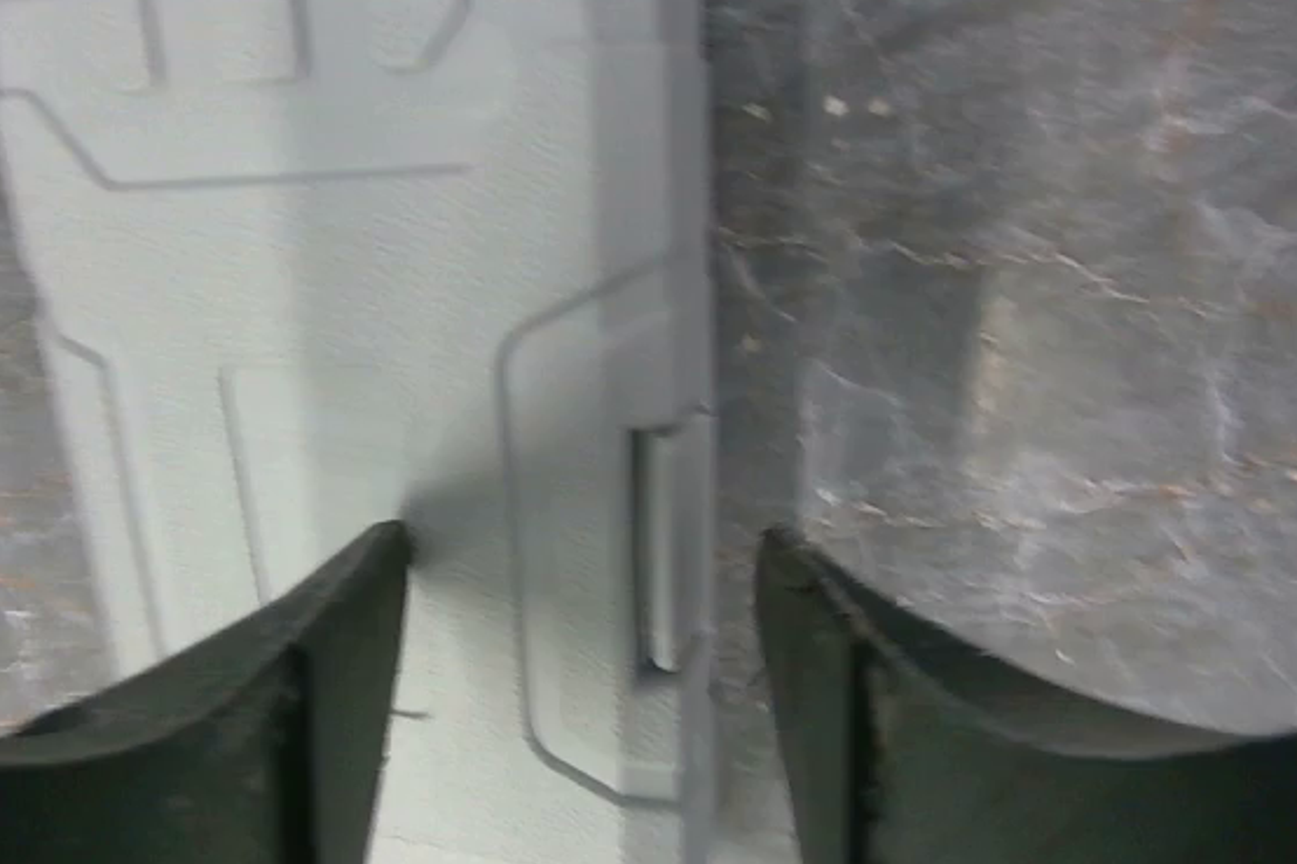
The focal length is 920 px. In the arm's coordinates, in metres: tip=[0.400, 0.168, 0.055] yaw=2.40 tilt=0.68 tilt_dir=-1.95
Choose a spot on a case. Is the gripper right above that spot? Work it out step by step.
Case: pixel (317, 270)
Spot straight below the gripper: (579, 544)
Error right in the picture ≈ -0.041 m
Error up in the picture ≈ 0.044 m
Picture right, in the arm's axes = (cos(yaw), sin(yaw)) = (cos(2.40), sin(2.40)) = (-0.737, 0.675)
Picture up, in the arm's axes = (-sin(yaw), cos(yaw)) = (-0.675, -0.737)
Move = error right × picture right + error up × picture up = -0.041 × (-0.737, 0.675) + 0.044 × (-0.675, -0.737) = (0.001, -0.060) m
Goal = tip + move = (0.400, 0.168) + (0.001, -0.060) = (0.401, 0.108) m
Distance to move = √(0.001² + (-0.060)²) = 0.060 m
Lined up (within 0.02 m)? 0.060 ≥ 0.02, so no
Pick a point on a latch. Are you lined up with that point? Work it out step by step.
Latch: pixel (661, 539)
Spot straight below the gripper: (579, 544)
Error right in the picture ≈ 0.014 m
Error up in the picture ≈ 0.004 m
Picture right, in the arm's axes = (cos(yaw), sin(yaw)) = (cos(2.40), sin(2.40)) = (-0.737, 0.675)
Picture up, in the arm's axes = (-sin(yaw), cos(yaw)) = (-0.675, -0.737)
Move = error right × picture right + error up × picture up = 0.014 × (-0.737, 0.675) + 0.004 × (-0.675, -0.737) = (-0.013, 0.007) m
Goal = tip + move = (0.400, 0.168) + (-0.013, 0.007) = (0.387, 0.175) m
Distance to move = √((-0.013)² + 0.007²) = 0.015 m
Lined up (within 0.02 m)? 0.015 < 0.02, so yes
